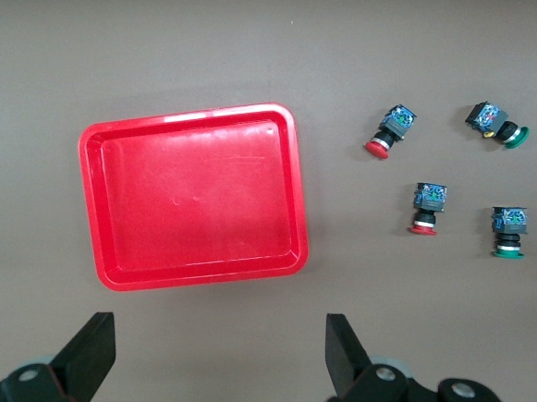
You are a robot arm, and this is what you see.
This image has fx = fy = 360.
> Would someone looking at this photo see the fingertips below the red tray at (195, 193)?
Yes.
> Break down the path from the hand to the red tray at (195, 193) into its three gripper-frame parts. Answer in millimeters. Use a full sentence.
Move the gripper 68 millimetres left, 14 millimetres up and 411 millimetres forward.
